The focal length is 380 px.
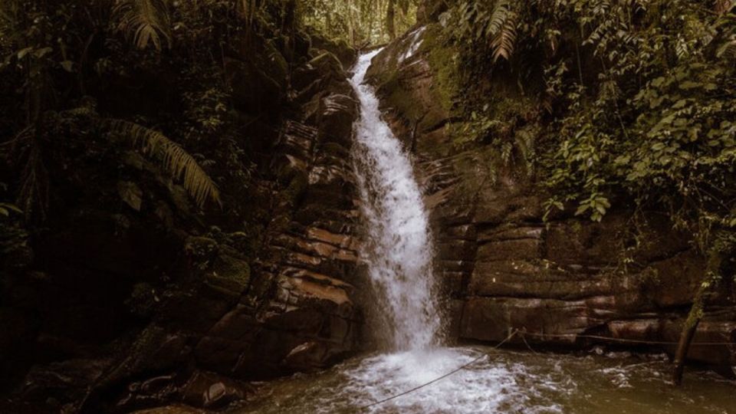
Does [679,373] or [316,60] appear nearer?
[679,373]

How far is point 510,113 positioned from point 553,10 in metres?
1.74

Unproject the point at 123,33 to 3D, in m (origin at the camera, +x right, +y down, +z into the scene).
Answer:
(-3.53, -2.51, 5.52)

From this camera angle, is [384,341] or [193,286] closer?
[193,286]

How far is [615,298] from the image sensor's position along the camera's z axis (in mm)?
5336

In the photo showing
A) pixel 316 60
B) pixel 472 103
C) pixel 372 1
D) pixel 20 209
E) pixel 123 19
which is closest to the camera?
pixel 20 209

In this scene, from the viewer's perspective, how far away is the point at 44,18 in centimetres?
440

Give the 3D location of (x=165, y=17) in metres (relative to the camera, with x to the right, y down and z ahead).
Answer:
(-2.81, -2.64, 5.32)

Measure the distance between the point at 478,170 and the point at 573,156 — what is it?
1689 millimetres

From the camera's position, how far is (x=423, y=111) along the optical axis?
873cm

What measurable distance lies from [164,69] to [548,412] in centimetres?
699

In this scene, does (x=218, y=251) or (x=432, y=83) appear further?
(x=432, y=83)

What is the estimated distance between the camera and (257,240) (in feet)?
21.1

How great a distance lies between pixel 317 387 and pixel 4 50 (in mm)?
5670

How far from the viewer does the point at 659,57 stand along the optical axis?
534 cm

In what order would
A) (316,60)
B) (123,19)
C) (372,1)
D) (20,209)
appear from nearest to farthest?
1. (20,209)
2. (123,19)
3. (316,60)
4. (372,1)

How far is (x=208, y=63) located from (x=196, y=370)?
496cm

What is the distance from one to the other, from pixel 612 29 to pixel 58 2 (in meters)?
7.64

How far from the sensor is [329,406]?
4.51m

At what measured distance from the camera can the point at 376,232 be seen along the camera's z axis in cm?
760

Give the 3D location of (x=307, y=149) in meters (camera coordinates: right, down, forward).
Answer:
(-1.27, -1.23, 8.10)

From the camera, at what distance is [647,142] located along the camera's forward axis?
5211mm

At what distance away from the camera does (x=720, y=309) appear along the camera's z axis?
15.5 ft
